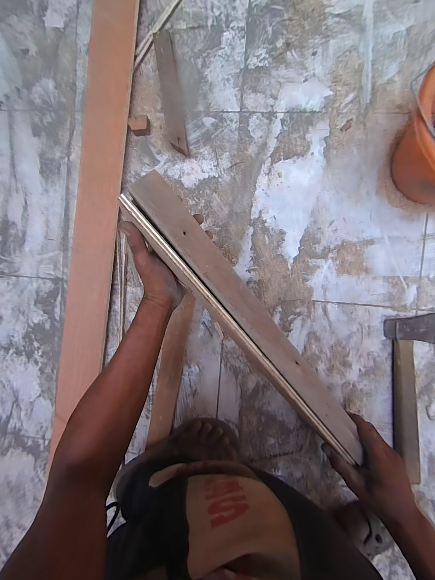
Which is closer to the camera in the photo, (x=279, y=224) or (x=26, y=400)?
(x=279, y=224)

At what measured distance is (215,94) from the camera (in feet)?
1.643

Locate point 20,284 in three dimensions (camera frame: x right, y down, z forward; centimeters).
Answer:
(-48.7, -1.3, 56.3)

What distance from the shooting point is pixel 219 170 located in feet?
1.660

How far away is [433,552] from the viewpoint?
291mm

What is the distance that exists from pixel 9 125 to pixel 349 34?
78.5 cm

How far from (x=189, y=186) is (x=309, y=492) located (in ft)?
2.362

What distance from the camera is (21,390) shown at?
0.576 metres

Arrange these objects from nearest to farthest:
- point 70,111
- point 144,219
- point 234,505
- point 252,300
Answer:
point 234,505
point 144,219
point 252,300
point 70,111

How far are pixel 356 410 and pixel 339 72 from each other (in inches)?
27.83

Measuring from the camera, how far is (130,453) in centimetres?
54.8

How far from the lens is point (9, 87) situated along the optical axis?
53.9cm

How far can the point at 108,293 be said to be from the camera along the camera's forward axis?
518 millimetres

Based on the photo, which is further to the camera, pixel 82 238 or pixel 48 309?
pixel 48 309

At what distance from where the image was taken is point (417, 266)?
0.468 metres

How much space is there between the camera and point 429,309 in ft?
1.517

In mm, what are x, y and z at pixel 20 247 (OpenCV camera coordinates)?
(-486, -105, 563)

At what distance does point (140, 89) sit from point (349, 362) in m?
0.762

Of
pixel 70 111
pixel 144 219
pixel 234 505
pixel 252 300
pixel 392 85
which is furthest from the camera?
pixel 70 111

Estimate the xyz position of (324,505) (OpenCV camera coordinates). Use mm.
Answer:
(232, 467, 494)

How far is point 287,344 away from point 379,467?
0.224 metres

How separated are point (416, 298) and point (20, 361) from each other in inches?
36.32

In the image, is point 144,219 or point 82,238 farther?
point 82,238
